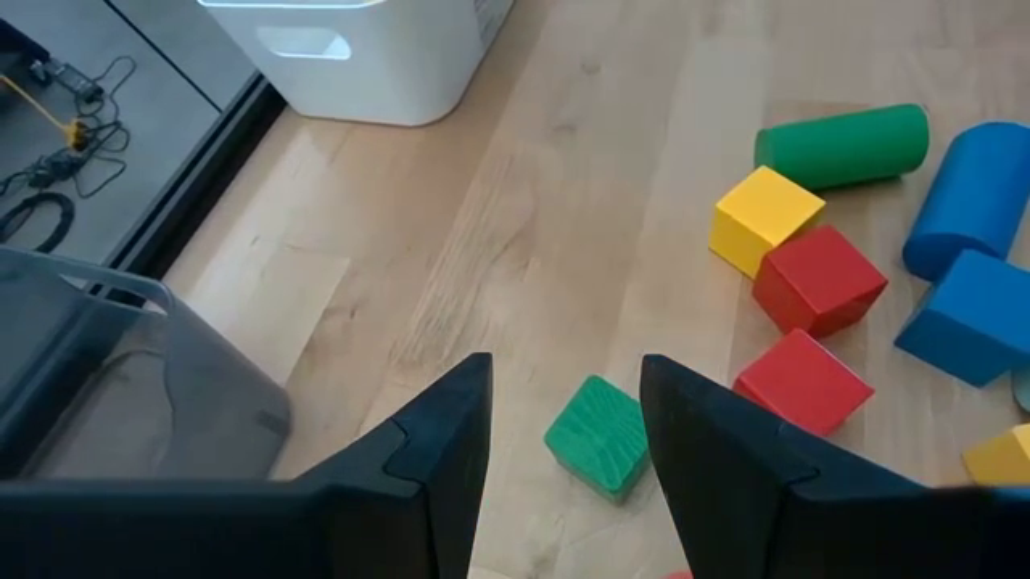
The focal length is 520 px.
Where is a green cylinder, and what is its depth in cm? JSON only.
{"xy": [845, 150], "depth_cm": 21.5}
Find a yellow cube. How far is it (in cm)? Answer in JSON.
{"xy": [766, 208], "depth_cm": 20.2}
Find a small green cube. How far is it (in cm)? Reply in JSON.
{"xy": [596, 439], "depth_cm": 17.1}
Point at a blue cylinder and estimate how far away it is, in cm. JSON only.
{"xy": [971, 214], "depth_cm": 18.5}
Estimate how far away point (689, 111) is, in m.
0.28
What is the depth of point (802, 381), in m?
0.17
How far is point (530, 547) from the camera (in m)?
0.19
